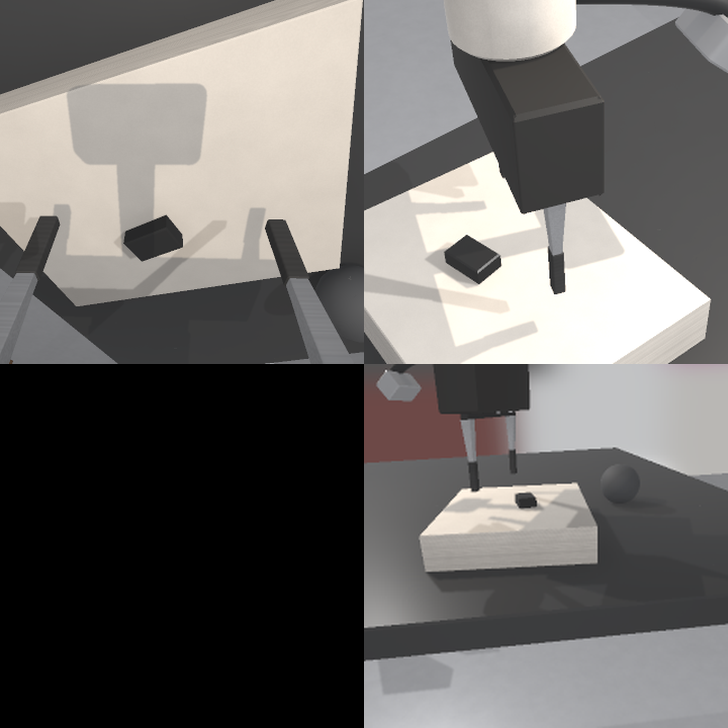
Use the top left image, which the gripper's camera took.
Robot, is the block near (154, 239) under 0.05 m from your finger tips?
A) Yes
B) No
A
